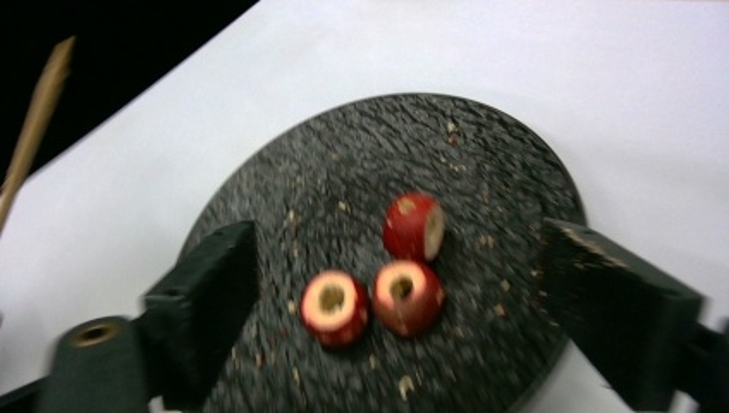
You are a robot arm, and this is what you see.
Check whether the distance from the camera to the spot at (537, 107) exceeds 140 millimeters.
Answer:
yes
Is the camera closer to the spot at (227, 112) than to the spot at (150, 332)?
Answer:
no
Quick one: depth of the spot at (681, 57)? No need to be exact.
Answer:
~205 millimeters
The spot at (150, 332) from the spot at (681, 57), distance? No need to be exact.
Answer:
~276 millimeters
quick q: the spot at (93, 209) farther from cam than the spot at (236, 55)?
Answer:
no
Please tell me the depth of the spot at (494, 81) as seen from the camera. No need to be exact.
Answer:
~247 millimeters
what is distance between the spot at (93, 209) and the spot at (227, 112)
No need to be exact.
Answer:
~148 millimeters
